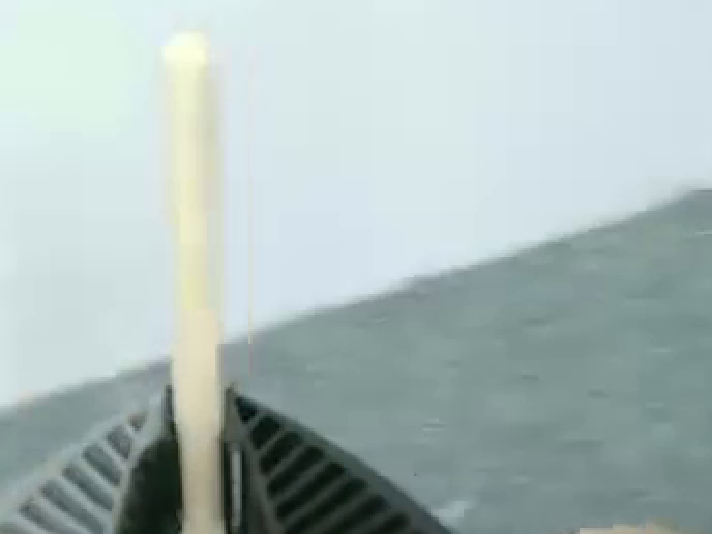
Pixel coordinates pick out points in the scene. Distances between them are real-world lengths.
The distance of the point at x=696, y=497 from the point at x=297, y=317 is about 9.2 inches.
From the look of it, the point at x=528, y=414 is 20.7 inches from the camera.
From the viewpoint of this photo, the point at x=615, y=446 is 21.0 inches away.
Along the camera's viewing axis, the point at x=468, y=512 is 18.5 inches out.
